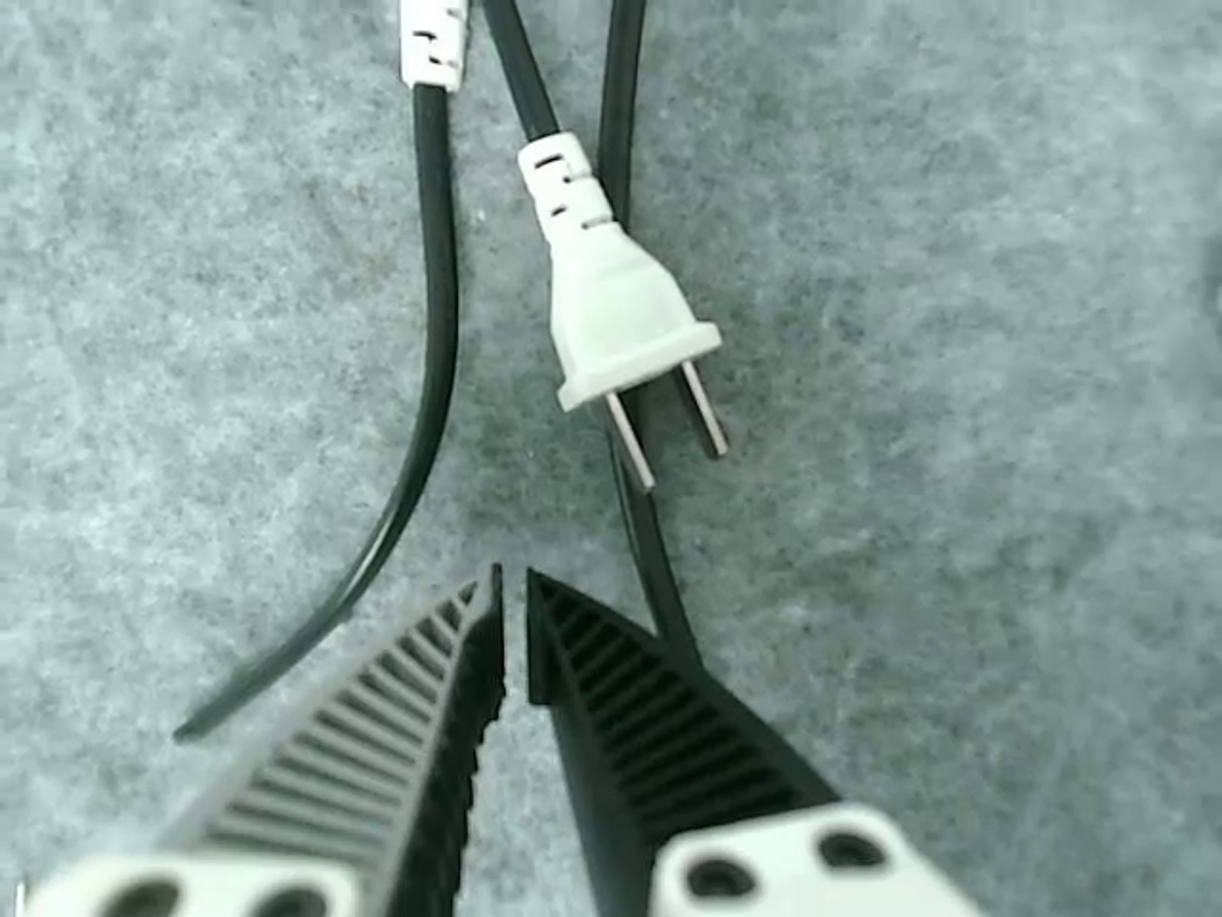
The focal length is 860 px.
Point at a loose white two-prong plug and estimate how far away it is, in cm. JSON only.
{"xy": [623, 314], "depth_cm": 10.5}
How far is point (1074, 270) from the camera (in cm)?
11.2
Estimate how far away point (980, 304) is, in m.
0.114
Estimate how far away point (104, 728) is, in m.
0.130
